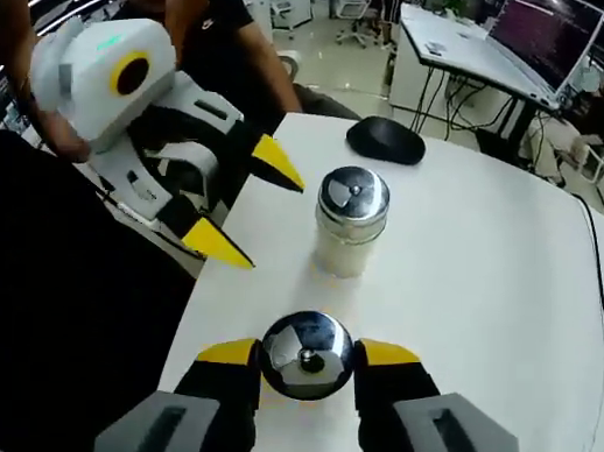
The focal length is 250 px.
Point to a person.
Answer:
(205, 22)

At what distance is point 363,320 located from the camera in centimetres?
18.7

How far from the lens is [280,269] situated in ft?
0.709

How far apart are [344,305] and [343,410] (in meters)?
0.089

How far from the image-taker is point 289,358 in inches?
3.65

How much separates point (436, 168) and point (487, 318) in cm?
19.4

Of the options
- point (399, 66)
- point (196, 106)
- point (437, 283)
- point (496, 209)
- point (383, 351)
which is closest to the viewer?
point (383, 351)

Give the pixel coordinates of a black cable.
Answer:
(602,302)

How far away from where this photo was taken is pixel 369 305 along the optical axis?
0.193 m

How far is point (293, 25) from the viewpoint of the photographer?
3.092 m

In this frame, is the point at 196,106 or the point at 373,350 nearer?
the point at 373,350

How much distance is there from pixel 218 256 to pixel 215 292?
7.9 centimetres

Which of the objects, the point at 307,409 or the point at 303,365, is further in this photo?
the point at 307,409

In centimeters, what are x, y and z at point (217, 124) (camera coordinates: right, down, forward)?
(-5.9, -7.1, 15.2)

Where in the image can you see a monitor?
[548, 22]

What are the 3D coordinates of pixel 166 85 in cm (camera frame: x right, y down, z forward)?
(-8.9, -9.2, 12.2)

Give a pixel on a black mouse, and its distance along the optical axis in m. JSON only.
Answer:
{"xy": [386, 139], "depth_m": 0.275}

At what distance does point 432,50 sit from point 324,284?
1.190 feet

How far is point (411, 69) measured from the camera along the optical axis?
1.388 m

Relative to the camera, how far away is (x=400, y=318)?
7.27 inches

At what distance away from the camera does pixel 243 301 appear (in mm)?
201
